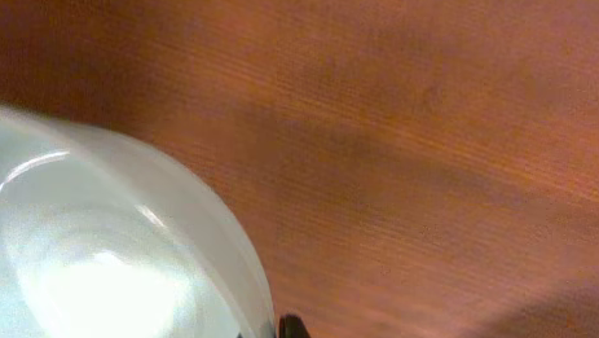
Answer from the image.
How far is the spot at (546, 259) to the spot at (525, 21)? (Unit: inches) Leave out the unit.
4.5
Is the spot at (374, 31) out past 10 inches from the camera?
no
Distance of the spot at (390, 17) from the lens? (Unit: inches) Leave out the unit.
8.2
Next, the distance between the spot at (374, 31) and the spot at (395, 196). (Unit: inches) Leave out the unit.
3.2
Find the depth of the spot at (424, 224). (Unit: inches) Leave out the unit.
8.1
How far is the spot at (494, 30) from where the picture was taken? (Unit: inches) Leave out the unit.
8.2
